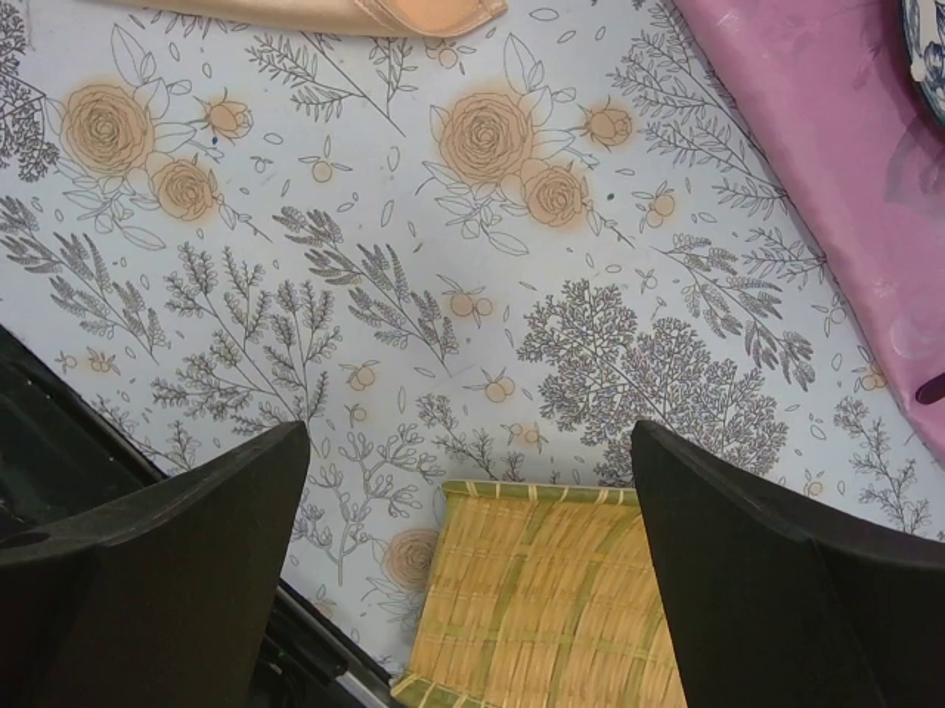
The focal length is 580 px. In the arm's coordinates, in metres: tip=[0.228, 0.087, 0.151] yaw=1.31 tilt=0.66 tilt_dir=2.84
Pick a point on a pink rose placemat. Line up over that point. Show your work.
Pink rose placemat: pixel (815, 70)
Where the gripper would land: (463, 339)
Gap right in the image ≈ 0.153 m
Gap up in the image ≈ 0.122 m
Image right, in the arm's axes = (cos(yaw), sin(yaw)) = (cos(1.31), sin(1.31)) = (0.258, 0.966)
Image up, in the arm's axes = (-sin(yaw), cos(yaw)) = (-0.966, 0.258)
Move = gap right × image right + gap up × image up = 0.153 × (0.258, 0.966) + 0.122 × (-0.966, 0.258) = (-0.078, 0.179) m
Target = tip + move = (0.228, 0.087) + (-0.078, 0.179) = (0.150, 0.266) m
Length of the move = √((-0.078)² + 0.179²) = 0.195 m
Lined up before moving (within 0.02 m)? 0.195 ≥ 0.02, so no
